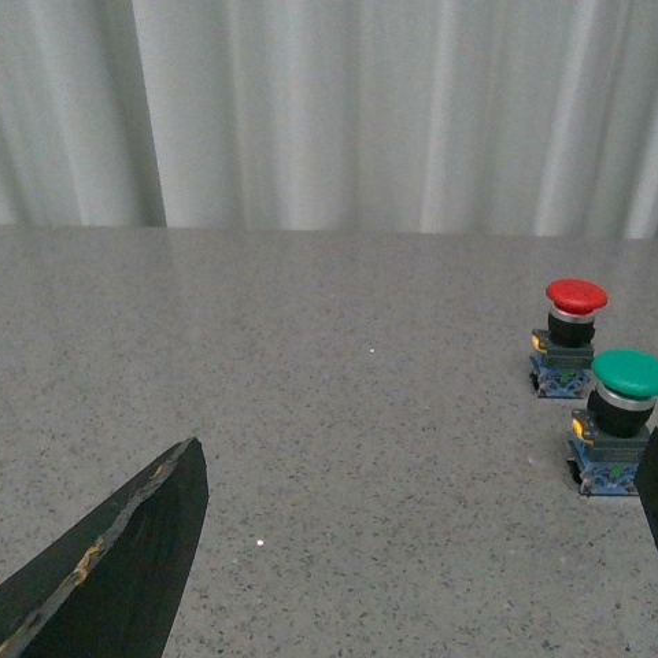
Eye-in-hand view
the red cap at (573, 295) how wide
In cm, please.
About 3.5cm across.

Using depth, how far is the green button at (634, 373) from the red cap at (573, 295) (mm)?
It comes to 91mm.

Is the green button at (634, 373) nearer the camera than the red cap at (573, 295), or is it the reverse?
That's the green button.

